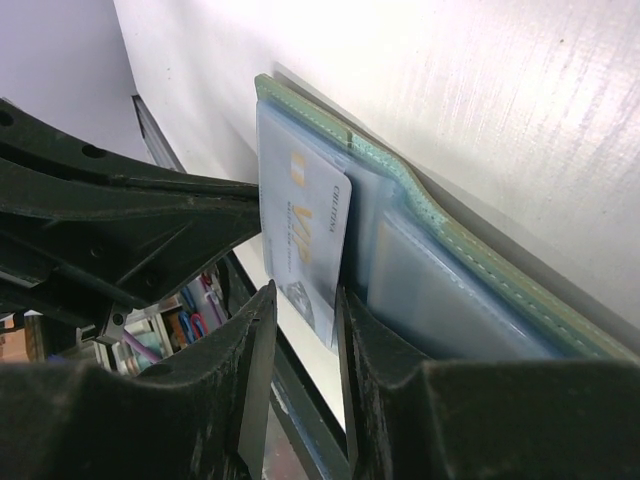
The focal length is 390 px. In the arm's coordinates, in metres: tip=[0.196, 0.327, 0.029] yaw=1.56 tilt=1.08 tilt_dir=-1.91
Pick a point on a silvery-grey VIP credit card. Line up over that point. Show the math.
Silvery-grey VIP credit card: pixel (305, 190)
Spot straight below the gripper: (319, 289)
Gap right in the image ≈ -0.006 m
Gap up in the image ≈ 0.039 m
Image right, in the arm's axes = (cos(yaw), sin(yaw)) = (cos(1.56), sin(1.56)) = (0.011, 1.000)
Image up, in the arm's axes = (-sin(yaw), cos(yaw)) = (-1.000, 0.011)
Move = gap right · image right + gap up · image up = -0.006 · (0.011, 1.000) + 0.039 · (-1.000, 0.011) = (-0.039, -0.006) m
Goal = tip + move = (0.196, 0.327) + (-0.039, -0.006) = (0.157, 0.321) m
Distance to move = √((-0.039)² + (-0.006)²) = 0.039 m
Lined up already (within 0.02 m)? 0.039 ≥ 0.02, so no
